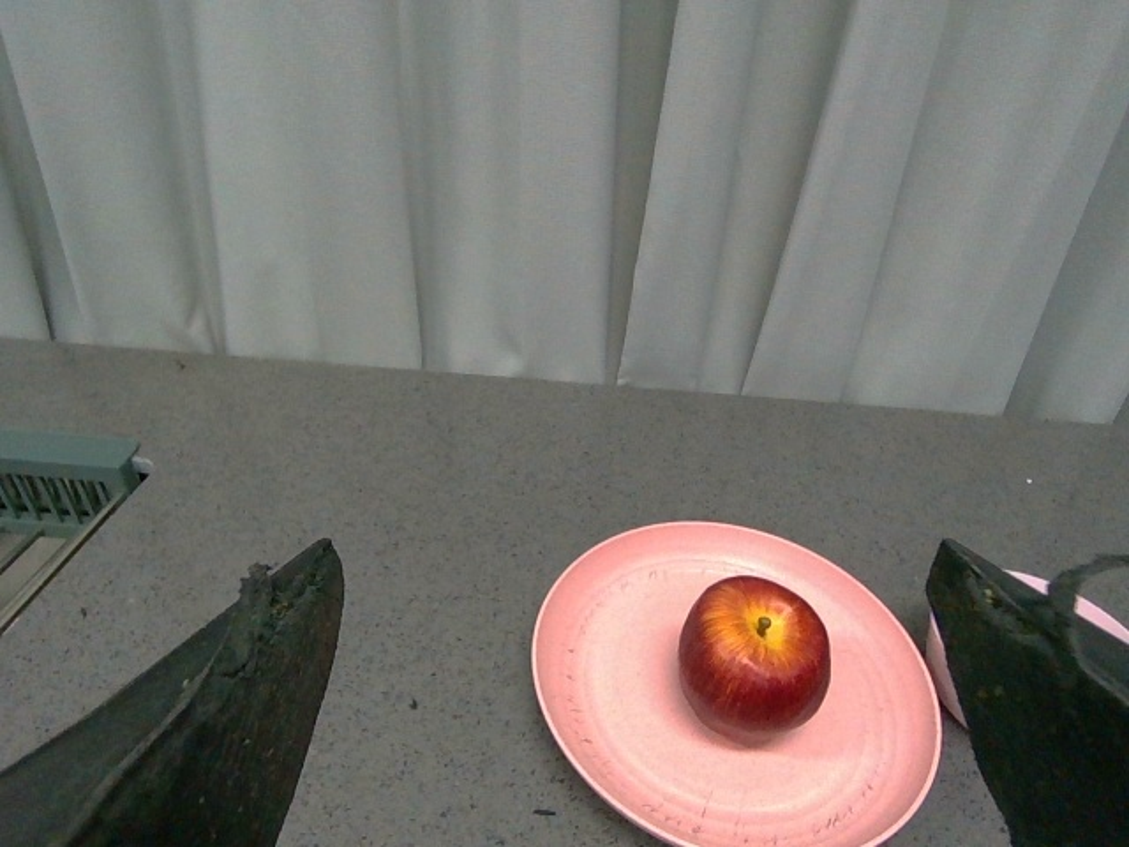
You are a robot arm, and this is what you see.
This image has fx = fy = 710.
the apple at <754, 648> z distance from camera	0.348 metres.
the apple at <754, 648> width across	0.076 metres.
